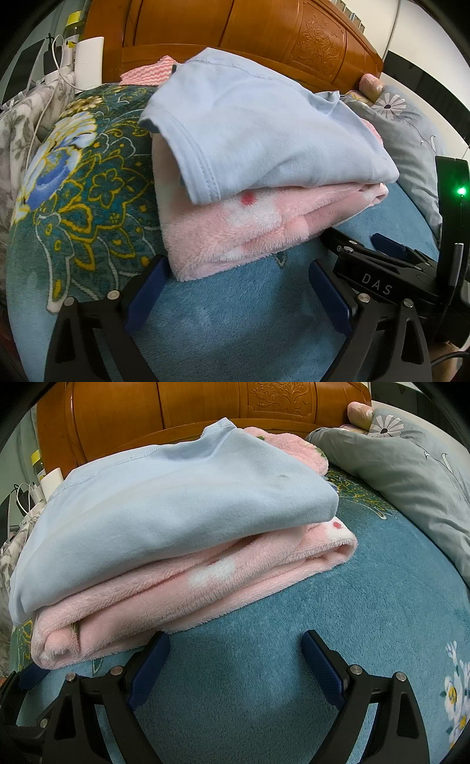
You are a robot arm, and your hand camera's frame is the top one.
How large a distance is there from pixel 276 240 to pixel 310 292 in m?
0.058

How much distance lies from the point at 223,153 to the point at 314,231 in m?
0.087

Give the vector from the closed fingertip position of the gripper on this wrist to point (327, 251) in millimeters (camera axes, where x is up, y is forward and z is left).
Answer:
(-6, 10, -79)

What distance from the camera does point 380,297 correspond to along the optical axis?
0.067 m

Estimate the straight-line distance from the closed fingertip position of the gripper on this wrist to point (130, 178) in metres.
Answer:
0.109

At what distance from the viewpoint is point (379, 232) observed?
0.603 ft

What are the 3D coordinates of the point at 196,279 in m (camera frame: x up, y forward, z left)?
(-0.040, 0.091, 0.022)

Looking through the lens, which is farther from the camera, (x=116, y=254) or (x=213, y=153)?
(x=116, y=254)

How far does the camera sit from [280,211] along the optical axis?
84mm

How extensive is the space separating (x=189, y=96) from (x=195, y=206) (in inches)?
2.57

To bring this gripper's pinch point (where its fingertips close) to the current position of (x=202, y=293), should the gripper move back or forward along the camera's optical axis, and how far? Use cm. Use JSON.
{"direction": "back", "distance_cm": 3.5}

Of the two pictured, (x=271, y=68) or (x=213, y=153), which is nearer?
(x=213, y=153)

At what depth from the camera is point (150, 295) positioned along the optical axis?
0.075 metres

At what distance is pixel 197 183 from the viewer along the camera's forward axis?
2.58 inches

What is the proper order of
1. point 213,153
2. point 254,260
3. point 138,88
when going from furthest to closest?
point 138,88
point 254,260
point 213,153

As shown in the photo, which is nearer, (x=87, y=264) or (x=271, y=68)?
(x=87, y=264)

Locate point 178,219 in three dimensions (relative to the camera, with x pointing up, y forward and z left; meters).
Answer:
(-0.007, 0.084, 0.029)

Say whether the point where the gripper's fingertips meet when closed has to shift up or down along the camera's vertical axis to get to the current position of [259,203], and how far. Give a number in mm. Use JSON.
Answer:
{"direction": "up", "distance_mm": 36}

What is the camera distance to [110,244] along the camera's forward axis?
0.311 feet

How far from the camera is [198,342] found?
0.247ft

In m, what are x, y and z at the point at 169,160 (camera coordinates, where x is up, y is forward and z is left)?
(0.026, 0.098, 0.039)

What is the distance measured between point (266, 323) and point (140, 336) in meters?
0.074

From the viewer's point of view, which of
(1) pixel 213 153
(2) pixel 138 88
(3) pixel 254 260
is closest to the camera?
(1) pixel 213 153

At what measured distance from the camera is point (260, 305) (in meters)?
0.099

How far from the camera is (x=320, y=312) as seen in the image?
10.2cm

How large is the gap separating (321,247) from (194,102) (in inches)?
5.75

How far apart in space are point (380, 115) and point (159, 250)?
25.05 inches
